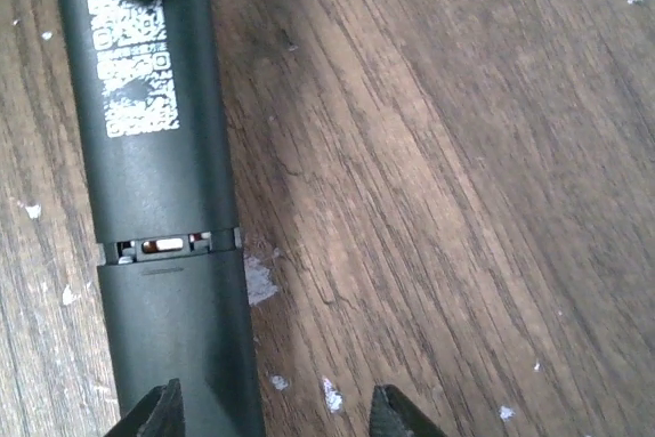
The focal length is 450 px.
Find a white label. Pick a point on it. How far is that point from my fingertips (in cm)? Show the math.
Where the fingertips would meet: at (294, 412), depth ~ 9.5 cm
White label: at (128, 30), depth ~ 11.0 cm
Forward = object depth - fingertip depth = 11.0 - 9.5 = 1.5 cm
Right of the fingertips ~ -4.1 cm
Down from the fingertips ~ -9.0 cm
Total distance = sqrt(forward**2 + right**2 + down**2) = sqrt(1.5**2 + (-4.1)**2 + (-9.0)**2) = 10.0 cm
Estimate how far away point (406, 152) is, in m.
0.152
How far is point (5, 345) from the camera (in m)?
0.142
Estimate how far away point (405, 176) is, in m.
0.150
